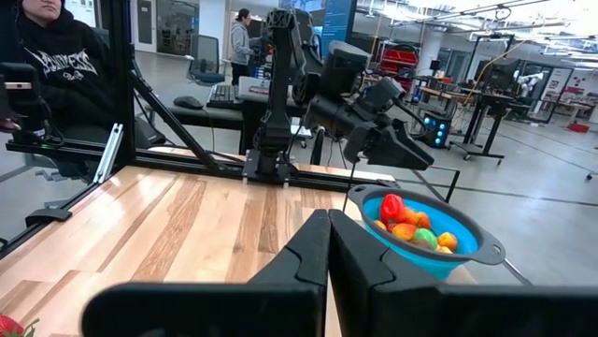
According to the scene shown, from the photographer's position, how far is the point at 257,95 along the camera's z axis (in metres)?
1.21

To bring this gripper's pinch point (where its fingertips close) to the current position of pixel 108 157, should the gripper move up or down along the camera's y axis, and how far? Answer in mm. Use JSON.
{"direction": "up", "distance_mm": 48}

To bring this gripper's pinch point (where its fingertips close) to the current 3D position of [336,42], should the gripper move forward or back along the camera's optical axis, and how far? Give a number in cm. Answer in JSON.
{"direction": "forward", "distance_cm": 36.6}

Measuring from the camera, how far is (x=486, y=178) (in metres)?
3.76

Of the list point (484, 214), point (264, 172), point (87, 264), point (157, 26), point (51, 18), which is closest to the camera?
point (87, 264)

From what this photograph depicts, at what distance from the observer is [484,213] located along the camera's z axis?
2.85 meters

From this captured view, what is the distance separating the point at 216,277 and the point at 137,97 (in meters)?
0.54

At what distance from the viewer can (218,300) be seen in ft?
0.12

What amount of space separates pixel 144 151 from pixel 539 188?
4455 millimetres

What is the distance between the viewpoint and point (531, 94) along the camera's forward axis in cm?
508.6

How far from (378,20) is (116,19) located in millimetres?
4951

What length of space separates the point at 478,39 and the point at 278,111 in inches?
216.31

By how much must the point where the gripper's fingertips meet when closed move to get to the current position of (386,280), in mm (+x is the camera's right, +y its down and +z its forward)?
(7, 3, -50)

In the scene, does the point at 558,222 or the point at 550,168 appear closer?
the point at 558,222

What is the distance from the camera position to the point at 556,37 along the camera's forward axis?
4709 mm

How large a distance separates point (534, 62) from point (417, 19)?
6.655ft

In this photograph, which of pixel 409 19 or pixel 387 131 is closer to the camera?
pixel 387 131

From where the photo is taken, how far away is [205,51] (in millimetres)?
4337

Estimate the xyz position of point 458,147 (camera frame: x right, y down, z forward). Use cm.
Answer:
(245.7, -35.4, 468.5)

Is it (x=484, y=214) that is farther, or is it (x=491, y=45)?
(x=491, y=45)

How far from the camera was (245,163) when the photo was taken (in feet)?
2.74

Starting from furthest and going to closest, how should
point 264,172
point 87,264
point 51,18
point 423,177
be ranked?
point 423,177
point 51,18
point 264,172
point 87,264

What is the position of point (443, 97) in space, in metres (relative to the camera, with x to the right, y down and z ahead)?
(2.279, -1.145, 4.794)

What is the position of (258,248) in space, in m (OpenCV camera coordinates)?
(-0.074, 0.142, 0.555)

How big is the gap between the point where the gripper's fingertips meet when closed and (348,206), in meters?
0.67

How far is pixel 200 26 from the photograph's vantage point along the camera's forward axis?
474.2cm

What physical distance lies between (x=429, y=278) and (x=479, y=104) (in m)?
5.09
